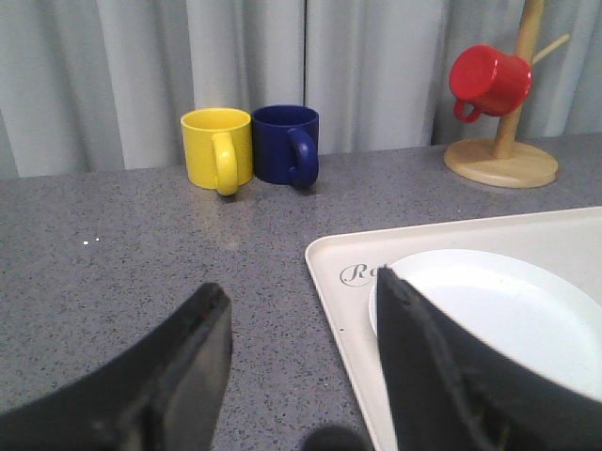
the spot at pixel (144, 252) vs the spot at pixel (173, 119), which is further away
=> The more distant is the spot at pixel (173, 119).
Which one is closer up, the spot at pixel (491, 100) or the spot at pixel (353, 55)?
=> the spot at pixel (491, 100)
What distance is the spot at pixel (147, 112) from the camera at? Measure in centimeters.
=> Approximately 62.5 cm.
